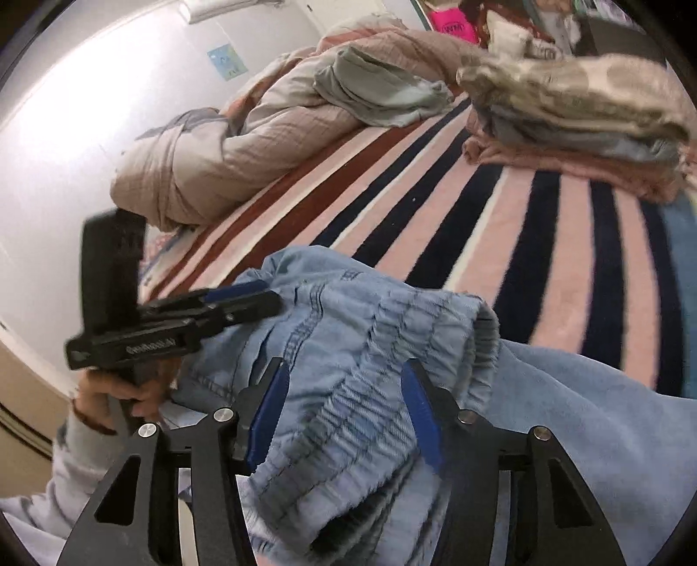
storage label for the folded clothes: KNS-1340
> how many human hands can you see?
just one
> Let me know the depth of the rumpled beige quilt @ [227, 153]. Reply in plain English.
About 43.4 cm.
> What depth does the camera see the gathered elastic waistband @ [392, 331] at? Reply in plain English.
Close to 11.9 cm.
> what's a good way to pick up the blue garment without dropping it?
pinch a thick fold of the fabric firmly
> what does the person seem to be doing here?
handling or folding clothes on a bed
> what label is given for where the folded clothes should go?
the folded clothes should go to the spot labelled KNS-1340.
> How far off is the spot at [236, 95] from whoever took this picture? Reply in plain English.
It's about 56.0 cm away.
